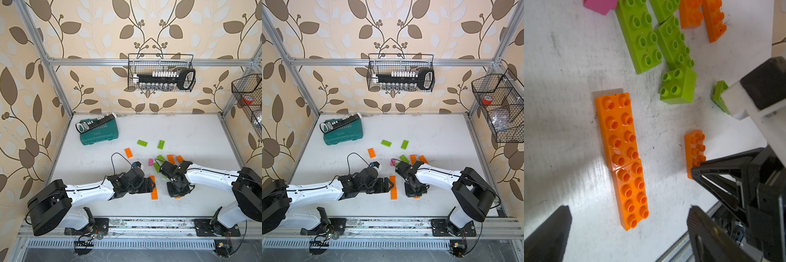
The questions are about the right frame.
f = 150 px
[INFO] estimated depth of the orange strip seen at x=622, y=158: 13.0 cm.
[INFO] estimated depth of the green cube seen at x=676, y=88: 16.0 cm.
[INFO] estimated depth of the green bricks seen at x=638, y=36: 13.3 cm.
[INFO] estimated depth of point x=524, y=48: 8.3 cm.
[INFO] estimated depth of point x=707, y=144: 26.3 cm.
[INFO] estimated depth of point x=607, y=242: 13.9 cm.
